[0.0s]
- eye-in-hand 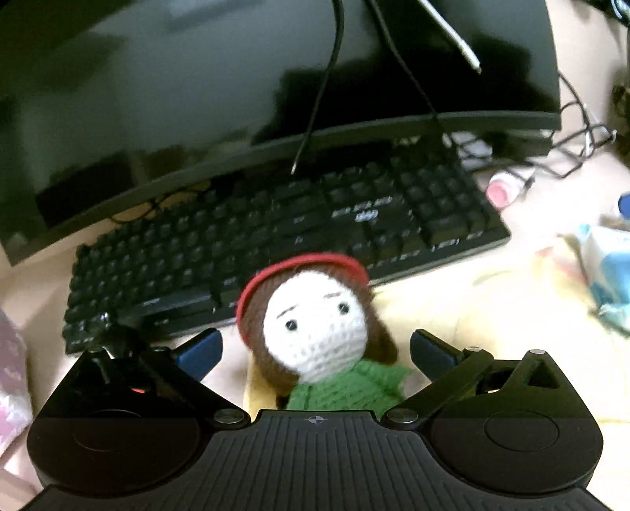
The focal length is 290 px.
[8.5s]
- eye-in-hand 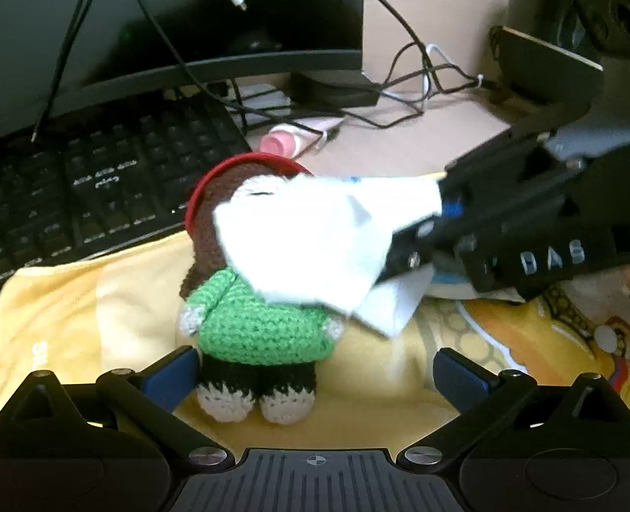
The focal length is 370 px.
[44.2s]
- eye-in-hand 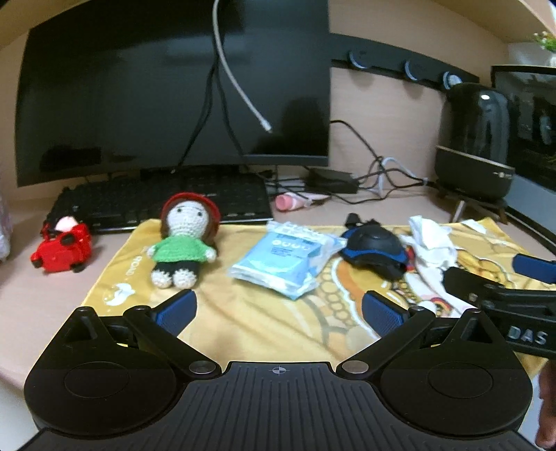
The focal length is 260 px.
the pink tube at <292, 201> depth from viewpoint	0.464 meters.
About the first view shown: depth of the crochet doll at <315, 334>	0.130 meters.
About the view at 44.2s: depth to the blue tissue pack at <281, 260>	0.254 meters.
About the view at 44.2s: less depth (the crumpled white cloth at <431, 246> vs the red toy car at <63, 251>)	The red toy car.
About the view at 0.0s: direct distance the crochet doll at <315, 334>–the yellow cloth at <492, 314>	0.130 meters.
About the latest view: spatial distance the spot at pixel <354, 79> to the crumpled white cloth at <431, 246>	0.426 meters.
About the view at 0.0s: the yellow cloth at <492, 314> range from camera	0.174 meters.
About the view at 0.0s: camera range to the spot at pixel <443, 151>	0.257 meters.
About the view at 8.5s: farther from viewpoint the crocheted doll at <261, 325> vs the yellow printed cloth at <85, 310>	The yellow printed cloth.
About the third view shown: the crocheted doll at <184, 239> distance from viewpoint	0.287 meters.
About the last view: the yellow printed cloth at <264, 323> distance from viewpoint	0.222 meters.
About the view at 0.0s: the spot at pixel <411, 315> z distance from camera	0.190 meters.
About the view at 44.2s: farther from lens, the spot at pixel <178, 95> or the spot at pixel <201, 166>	The spot at pixel <201, 166>.
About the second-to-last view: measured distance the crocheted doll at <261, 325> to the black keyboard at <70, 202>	0.182 meters.
